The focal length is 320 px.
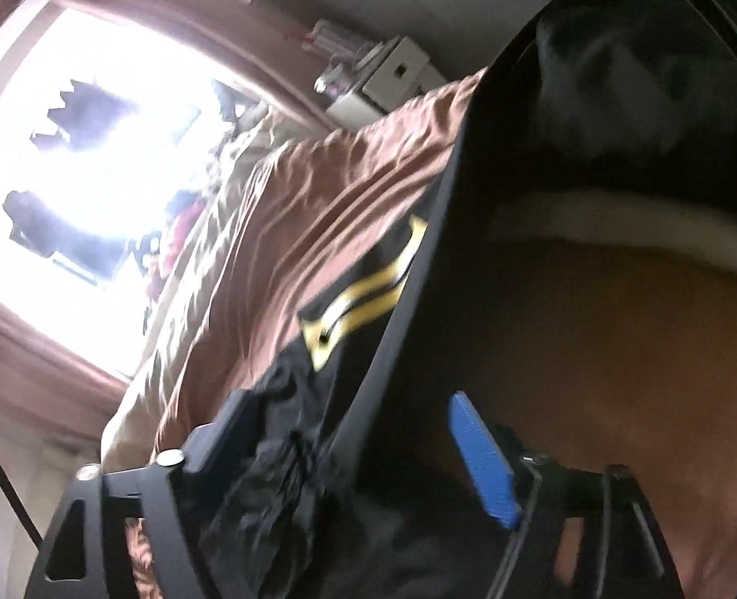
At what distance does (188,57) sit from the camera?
0.969 m

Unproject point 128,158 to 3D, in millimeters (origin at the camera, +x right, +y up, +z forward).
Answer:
(-1354, 825, 1349)

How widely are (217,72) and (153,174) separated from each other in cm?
77.5

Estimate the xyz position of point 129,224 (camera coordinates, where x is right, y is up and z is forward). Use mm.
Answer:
(-1400, 458, 1501)

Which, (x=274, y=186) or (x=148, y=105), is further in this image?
(x=148, y=105)

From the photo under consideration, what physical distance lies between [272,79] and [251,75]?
0.094 metres

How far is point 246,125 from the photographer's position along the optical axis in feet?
4.691

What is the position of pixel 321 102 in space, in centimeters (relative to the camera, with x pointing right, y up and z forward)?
(-18.3, 81.0, 114.8)

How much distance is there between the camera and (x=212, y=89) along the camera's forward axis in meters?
1.333

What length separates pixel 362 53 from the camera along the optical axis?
1005 mm

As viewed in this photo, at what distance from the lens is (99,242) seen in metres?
1.387

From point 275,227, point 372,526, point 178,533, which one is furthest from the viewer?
point 275,227

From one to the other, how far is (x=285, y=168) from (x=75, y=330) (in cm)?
157.3

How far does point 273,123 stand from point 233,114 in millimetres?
427

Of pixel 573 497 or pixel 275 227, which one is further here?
pixel 275 227

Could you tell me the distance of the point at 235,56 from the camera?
1.010m

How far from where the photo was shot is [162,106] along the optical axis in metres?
1.314

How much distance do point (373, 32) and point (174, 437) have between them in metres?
1.572

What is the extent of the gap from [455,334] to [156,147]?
1.993 m

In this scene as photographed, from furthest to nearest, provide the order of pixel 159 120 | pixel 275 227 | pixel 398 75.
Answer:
pixel 159 120
pixel 398 75
pixel 275 227

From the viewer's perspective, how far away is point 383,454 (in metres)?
0.124

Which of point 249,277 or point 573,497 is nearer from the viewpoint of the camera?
point 573,497

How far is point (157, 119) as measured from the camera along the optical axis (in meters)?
1.334
